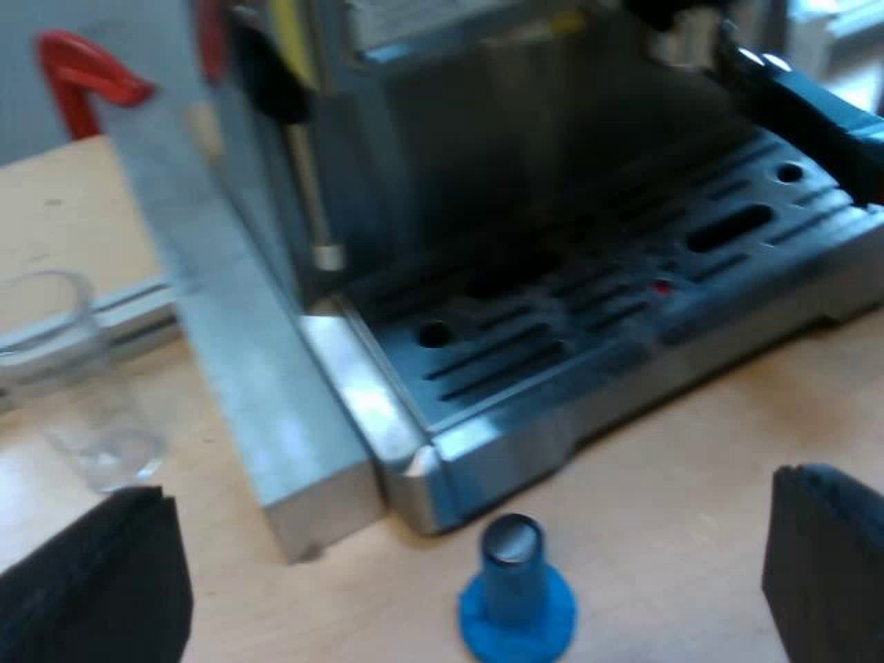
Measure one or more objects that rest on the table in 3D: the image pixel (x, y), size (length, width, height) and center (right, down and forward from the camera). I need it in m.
1. metal bar: [303, 457]; [0.381, 0.053, 0.052]; [-0.134, -0.030, 0.509] m

